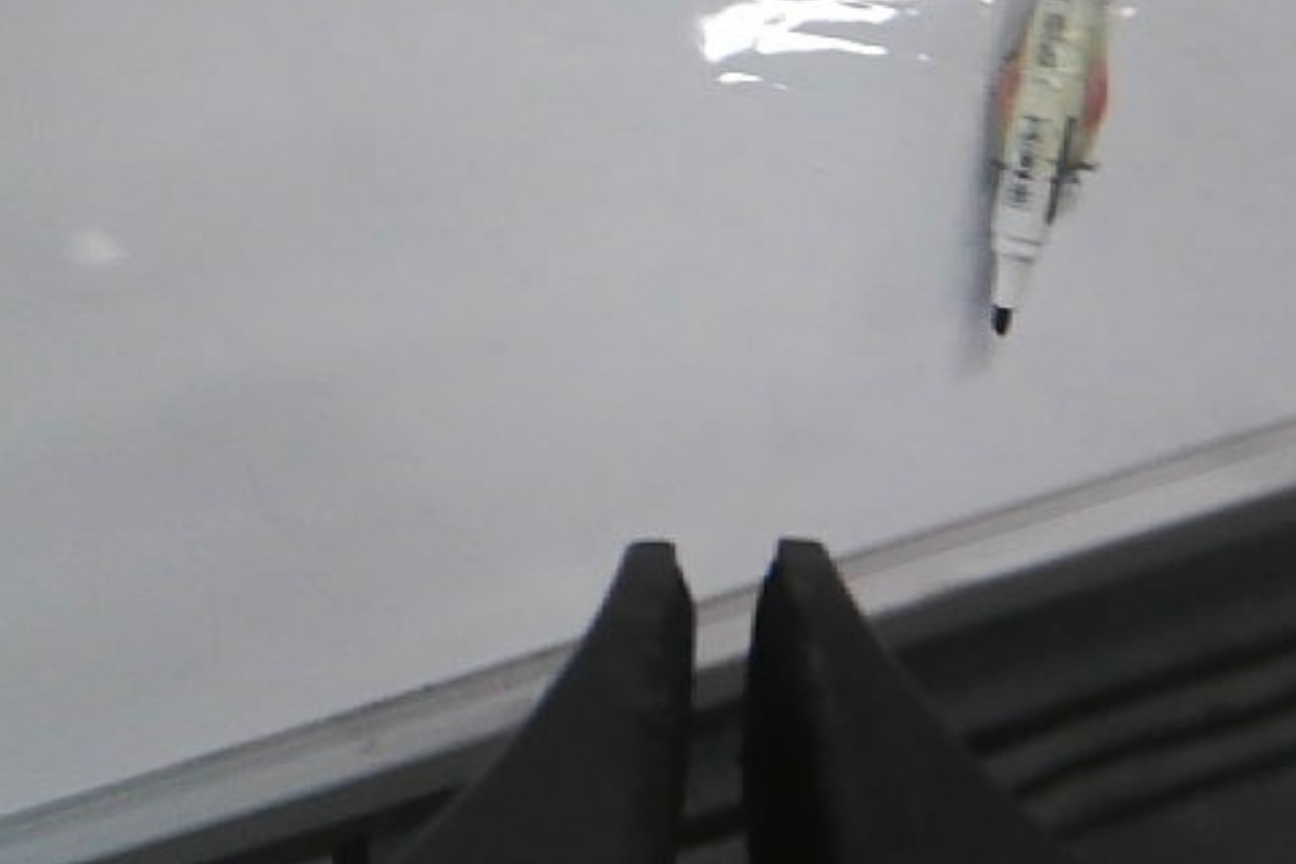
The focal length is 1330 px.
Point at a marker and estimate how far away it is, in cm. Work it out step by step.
Position in the image: (1048, 130)
Edge pixels: (1015, 54), (1101, 65)
Apparent size = sqrt((1101 - 1015)^2 + (65 - 54)^2) = 87 px
Physical size: about 2.3 cm
Distance = focal length * physical size / apparent size = 1330 * 2.3 / 87 = 35.2 cm
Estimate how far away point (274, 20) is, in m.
0.339
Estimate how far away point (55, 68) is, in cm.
33.7
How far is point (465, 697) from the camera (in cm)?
36.4
